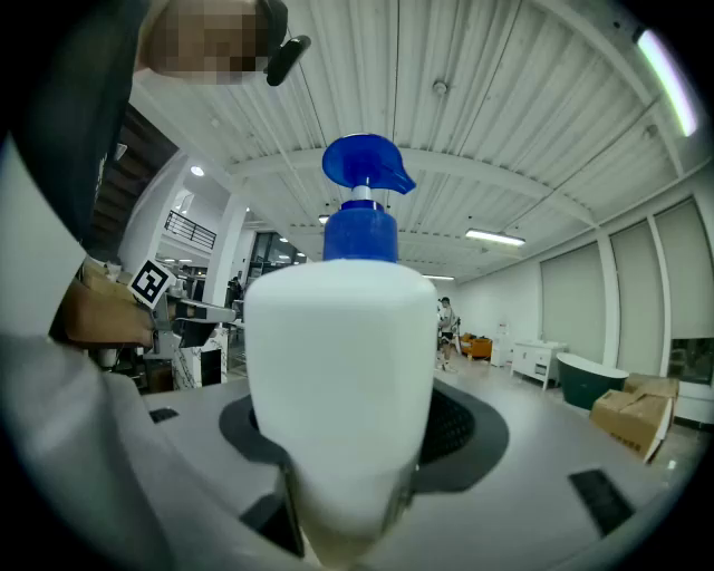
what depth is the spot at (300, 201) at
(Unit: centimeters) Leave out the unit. 262.6
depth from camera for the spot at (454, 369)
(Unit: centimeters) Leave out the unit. 337.2
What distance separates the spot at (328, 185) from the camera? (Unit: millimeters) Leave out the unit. 2200
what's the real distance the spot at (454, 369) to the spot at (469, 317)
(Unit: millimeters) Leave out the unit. 2741
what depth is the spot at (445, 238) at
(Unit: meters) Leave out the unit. 3.240
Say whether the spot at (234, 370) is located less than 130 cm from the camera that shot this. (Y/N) N
